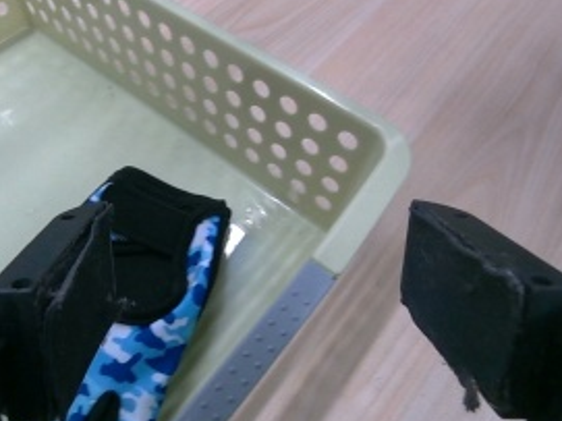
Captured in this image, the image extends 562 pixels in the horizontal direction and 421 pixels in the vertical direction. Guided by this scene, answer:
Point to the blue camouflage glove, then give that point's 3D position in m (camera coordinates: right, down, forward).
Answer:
(173, 291), at (-0.047, 0.035, 0.192)

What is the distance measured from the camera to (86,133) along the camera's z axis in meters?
0.264

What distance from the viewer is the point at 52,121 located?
26.6 centimetres

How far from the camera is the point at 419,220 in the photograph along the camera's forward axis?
0.317 feet

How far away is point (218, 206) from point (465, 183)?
149mm

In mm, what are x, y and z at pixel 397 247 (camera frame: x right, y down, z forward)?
(60, 20, 248)

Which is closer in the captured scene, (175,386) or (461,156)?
(175,386)

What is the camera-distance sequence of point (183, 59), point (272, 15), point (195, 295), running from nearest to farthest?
point (195, 295)
point (183, 59)
point (272, 15)

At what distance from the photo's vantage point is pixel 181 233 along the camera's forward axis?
0.675 feet

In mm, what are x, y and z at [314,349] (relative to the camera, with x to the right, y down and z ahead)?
(15, 65, 216)

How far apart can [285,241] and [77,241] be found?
16.7cm

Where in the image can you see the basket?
[366, 162]

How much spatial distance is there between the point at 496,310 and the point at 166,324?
140 mm

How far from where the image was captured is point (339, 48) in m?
0.324

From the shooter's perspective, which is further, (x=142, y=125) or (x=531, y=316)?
(x=142, y=125)

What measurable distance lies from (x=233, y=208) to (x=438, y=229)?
6.58 inches

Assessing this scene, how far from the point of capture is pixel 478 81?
0.319m

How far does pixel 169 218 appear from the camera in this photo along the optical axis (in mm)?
208

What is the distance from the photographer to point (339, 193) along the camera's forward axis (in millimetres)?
217
